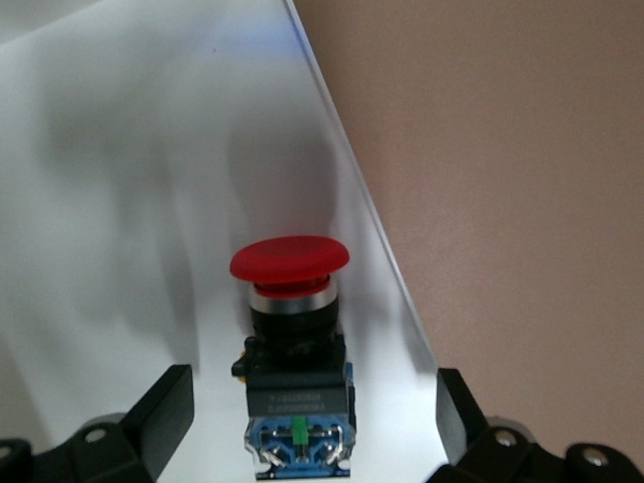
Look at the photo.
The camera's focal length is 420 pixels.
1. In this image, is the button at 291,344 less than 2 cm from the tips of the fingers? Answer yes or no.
no
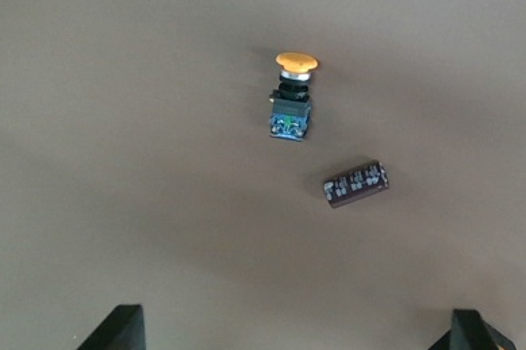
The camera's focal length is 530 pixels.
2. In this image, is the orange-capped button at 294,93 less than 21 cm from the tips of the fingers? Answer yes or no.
no
